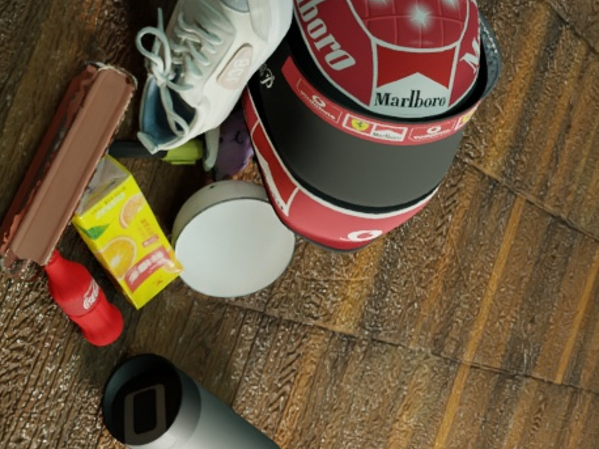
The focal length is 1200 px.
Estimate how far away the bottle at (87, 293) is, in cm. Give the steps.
Opposite edges: (49, 259), (115, 340)
Physical size parallel to the image plane ≈ 8.7 cm
Apparent size = √((115 - 49)² + (340 - 259)²) = 104 px
Depth = focal length × physical size / apparent size = 1200 × 8.7 / 104 = 100.4 cm
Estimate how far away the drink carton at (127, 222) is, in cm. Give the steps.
Opposite edges: (96, 165), (177, 278)
Physical size parallel to the image plane ≈ 11.7 cm
Apparent size = √((177 - 96)² + (278 - 165)²) = 139 px
Depth = focal length × physical size / apparent size = 1200 × 11.7 / 139 = 101.0 cm
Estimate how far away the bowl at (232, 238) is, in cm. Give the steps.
Opposite edges: (170, 238), (296, 238)
Physical size parallel to the image plane ≈ 11.6 cm
Apparent size = 296 - 170 = 126 px
Depth = focal length × physical size / apparent size = 1200 × 11.6 / 126 = 110.5 cm
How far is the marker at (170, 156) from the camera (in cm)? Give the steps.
Opposite edges: (107, 152), (205, 152)
Physical size parallel to the image plane ≈ 8.6 cm
Apparent size = 205 - 107 = 98 px
Depth = focal length × physical size / apparent size = 1200 × 8.6 / 98 = 105.3 cm
